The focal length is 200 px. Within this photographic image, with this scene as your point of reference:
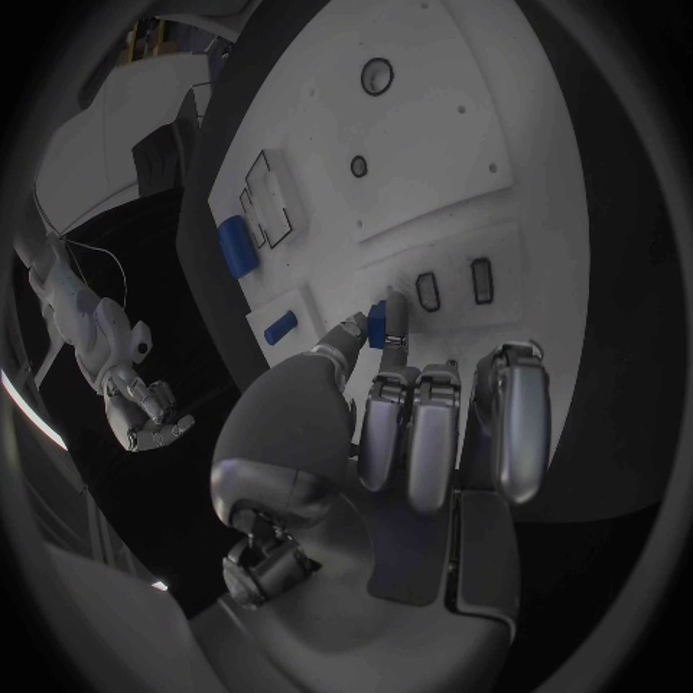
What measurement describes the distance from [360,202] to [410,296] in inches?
2.55

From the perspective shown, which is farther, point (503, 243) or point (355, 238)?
point (355, 238)

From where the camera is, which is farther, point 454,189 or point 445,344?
point 445,344

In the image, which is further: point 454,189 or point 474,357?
point 474,357

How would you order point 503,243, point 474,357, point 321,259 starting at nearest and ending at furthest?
point 503,243 → point 474,357 → point 321,259

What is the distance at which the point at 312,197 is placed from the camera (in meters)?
0.15

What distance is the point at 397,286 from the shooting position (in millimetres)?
139

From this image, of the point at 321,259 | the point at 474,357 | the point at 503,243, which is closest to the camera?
the point at 503,243

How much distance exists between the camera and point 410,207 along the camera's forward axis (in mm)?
107

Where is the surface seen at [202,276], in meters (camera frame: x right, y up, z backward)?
(-0.353, 0.138, -0.385)

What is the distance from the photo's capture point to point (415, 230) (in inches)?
4.74

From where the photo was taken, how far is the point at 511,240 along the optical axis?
0.269ft

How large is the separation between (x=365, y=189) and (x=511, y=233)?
0.09 meters

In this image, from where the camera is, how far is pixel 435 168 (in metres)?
0.09

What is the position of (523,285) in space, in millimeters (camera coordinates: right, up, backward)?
(108, 31, -91)

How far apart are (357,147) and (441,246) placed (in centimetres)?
7.6

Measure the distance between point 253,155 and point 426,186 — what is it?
7.16 inches

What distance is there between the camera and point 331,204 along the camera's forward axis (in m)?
0.14

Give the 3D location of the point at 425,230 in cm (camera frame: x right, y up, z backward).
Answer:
(5.0, 6.3, -11.7)

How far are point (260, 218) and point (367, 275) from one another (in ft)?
0.41

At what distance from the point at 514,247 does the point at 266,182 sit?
19.6cm

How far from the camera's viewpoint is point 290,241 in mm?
186

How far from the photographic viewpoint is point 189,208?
0.967 feet
